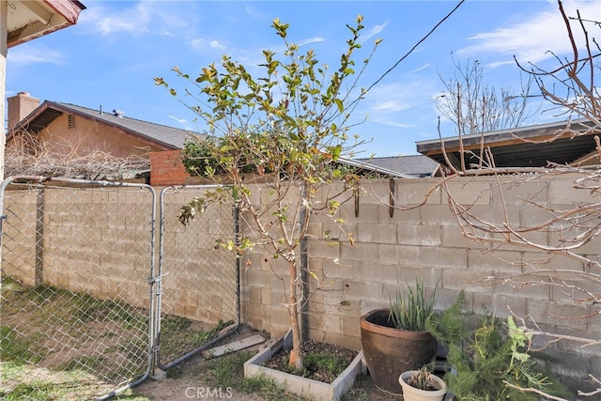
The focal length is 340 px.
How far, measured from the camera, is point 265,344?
363cm

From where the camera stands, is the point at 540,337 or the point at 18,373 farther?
the point at 18,373

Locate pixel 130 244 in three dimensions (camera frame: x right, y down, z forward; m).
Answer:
(-2.48, 0.65, 5.05)

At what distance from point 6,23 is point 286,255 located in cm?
313

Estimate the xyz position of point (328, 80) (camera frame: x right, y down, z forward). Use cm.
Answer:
(22, -96, 274)

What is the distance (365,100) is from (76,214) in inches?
205

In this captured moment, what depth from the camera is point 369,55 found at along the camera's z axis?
292 centimetres

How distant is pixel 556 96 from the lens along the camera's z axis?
1587 millimetres

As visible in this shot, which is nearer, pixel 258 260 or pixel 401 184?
pixel 401 184

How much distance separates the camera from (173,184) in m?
6.51

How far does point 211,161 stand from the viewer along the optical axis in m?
5.62

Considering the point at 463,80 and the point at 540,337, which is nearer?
the point at 540,337

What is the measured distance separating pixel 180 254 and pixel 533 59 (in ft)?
14.0

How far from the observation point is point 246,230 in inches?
167

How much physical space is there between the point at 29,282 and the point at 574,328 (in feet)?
26.9

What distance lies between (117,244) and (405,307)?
4264mm

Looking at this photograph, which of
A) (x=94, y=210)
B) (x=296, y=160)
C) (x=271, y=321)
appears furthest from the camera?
(x=94, y=210)

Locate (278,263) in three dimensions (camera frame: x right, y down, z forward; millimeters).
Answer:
(-253, 720, 3947)

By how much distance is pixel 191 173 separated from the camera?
5.98m

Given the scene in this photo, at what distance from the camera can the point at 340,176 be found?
10.3 feet

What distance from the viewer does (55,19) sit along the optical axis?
323cm

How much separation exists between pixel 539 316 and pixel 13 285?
327 inches

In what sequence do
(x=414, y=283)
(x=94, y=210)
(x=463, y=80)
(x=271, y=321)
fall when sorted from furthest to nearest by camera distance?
(x=463, y=80)
(x=94, y=210)
(x=271, y=321)
(x=414, y=283)
